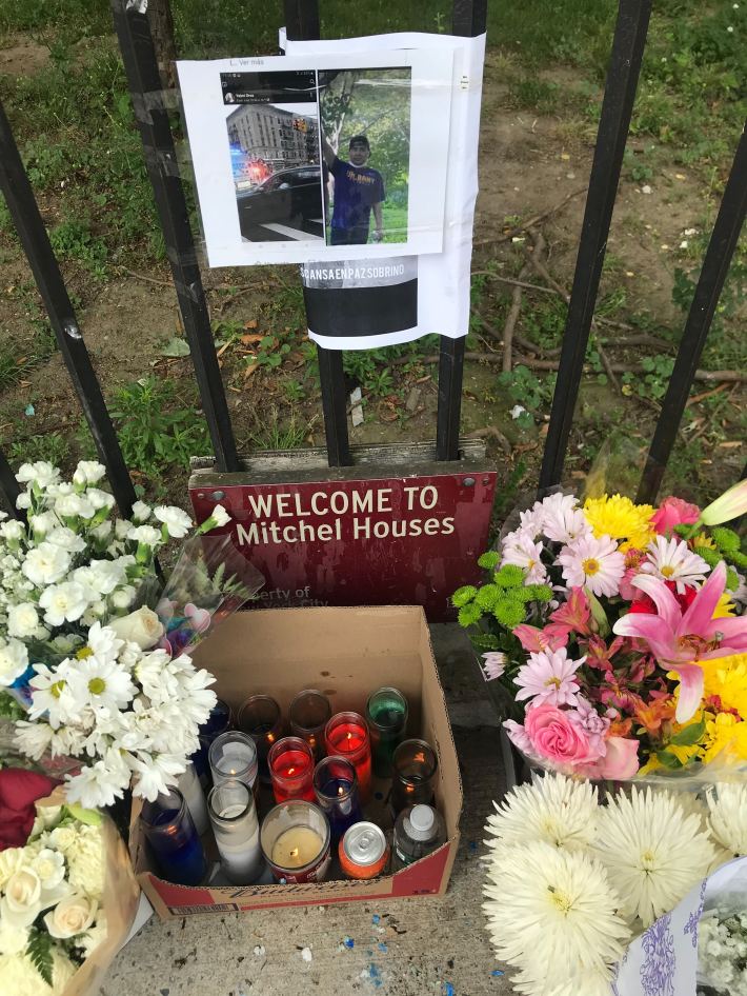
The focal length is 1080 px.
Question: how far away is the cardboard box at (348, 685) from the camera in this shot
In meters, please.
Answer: 1.67 m.

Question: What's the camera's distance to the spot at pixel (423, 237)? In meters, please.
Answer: 1.33 m.

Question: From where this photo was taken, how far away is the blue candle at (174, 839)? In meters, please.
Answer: 1.43 m.

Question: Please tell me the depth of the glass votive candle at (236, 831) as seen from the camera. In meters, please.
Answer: 1.43 m.

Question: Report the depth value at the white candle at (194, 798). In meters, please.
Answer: 1.53 m.

